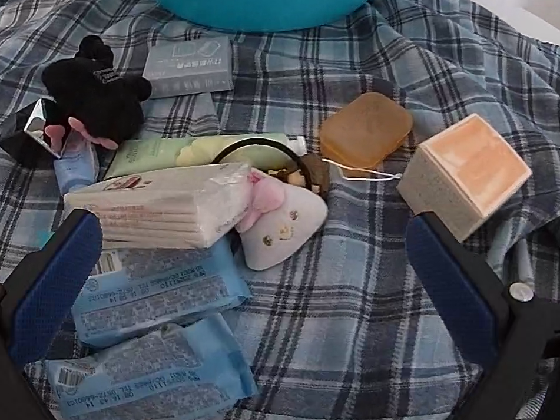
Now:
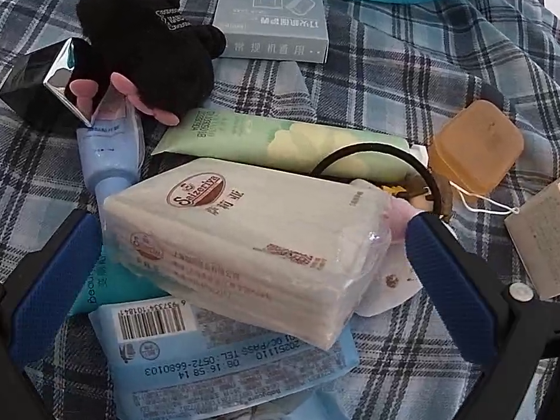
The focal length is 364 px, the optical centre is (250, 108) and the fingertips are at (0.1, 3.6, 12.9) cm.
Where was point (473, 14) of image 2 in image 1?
[374, 22]
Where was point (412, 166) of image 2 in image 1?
[282, 151]
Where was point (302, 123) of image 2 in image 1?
[205, 137]
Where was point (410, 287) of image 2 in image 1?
[286, 245]
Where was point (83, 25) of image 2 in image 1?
[47, 88]
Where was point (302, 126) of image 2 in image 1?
[202, 139]
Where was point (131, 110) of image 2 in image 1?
[87, 143]
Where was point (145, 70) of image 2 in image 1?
[89, 114]
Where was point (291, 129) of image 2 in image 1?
[192, 144]
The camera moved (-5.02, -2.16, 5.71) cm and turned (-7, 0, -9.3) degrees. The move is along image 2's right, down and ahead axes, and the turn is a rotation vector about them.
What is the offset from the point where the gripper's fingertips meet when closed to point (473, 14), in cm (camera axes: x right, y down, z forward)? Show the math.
In image 1: (374, 22)
Lens distortion: too large to triangulate
Depth by eye: about 24.1 cm
Right of the camera: about 17.6 cm
Down from the camera: about -7.4 cm
From the fingertips = (right, down, depth) - fingertips = (17.6, -7.4, 24.1) - (0.1, 3.6, 12.9) = (17.5, -11.0, 11.2) cm
Would the fingertips close on that exact spot? no
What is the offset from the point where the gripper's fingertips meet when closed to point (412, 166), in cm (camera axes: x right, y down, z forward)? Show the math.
In image 1: (282, 151)
Lens distortion: too large to triangulate
Depth by eye: about 13.9 cm
Right of the camera: about 6.7 cm
Down from the camera: about 2.4 cm
From the fingertips = (right, down, depth) - fingertips = (6.7, 2.4, 13.9) - (0.1, 3.6, 12.9) = (6.6, -1.2, 1.0) cm
Would the fingertips close on that exact spot? no
